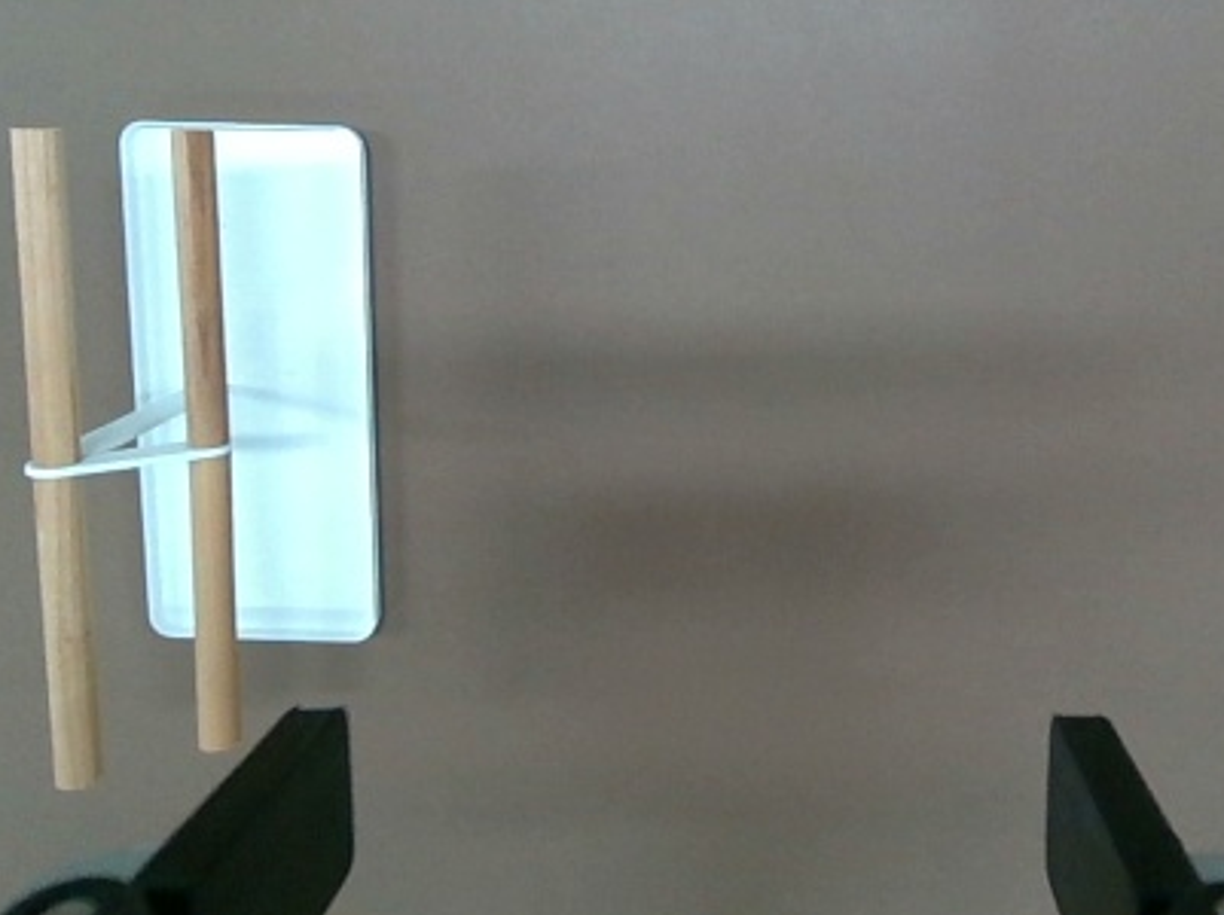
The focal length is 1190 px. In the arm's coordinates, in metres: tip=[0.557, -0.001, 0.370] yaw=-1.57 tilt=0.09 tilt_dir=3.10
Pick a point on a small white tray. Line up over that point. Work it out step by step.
Small white tray: pixel (291, 178)
Where the gripper would land: (759, 278)
Offset right in the picture: about -0.206 m
Offset up in the picture: about 0.049 m
Picture right, in the arm's axes = (cos(yaw), sin(yaw)) = (cos(-1.57), sin(-1.57)) = (0.001, -1.000)
Picture up, in the arm's axes = (-sin(yaw), cos(yaw)) = (1.000, 0.001)
Move = offset right * picture right + offset up * picture up = -0.206 * (0.001, -1.000) + 0.049 * (1.000, 0.001) = (0.049, 0.206) m
New position = tip + move = (0.557, -0.001) + (0.049, 0.206) = (0.606, 0.205) m
Length of the move = sqrt(0.049^2 + 0.206^2) = 0.212 m
Lined up already (within 0.02 m)? 0.212 >= 0.02, so no
